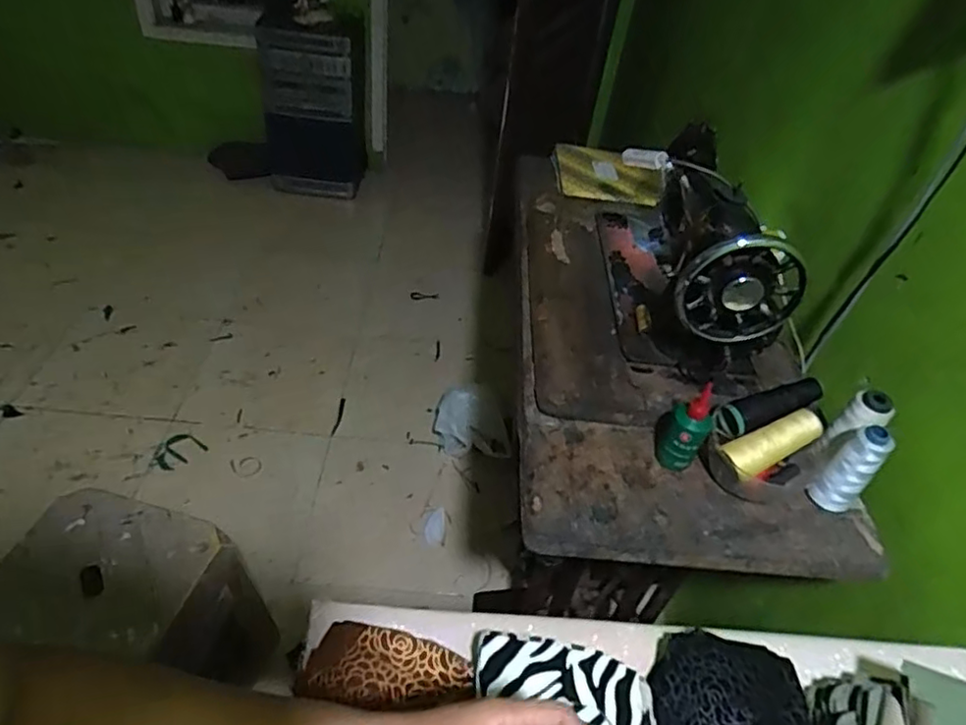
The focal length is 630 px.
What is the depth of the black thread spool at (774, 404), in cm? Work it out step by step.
Edge pixels: (714, 426), (822, 387)
True size ≈ 13.0 cm
Size in pixels = √((822 − 714)² + (426 − 387)²) = 115 px
Depth = focal length × true size / size in pixels = 630 × 13.0 / 115 = 71.2 cm
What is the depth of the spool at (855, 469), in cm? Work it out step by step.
Edge pixels: (885, 427), (820, 509)
True size ≈ 11.0 cm
Size in pixels = √((885 − 820)² + (509 − 427)²) = 105 px
Depth = focal length × true size / size in pixels = 630 × 11.0 / 105 = 66.0 cm
